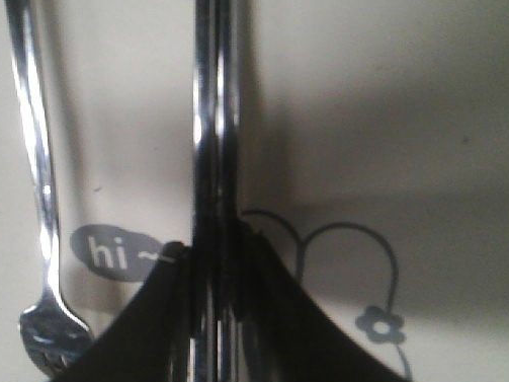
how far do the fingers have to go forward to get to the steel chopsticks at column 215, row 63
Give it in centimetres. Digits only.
1.7
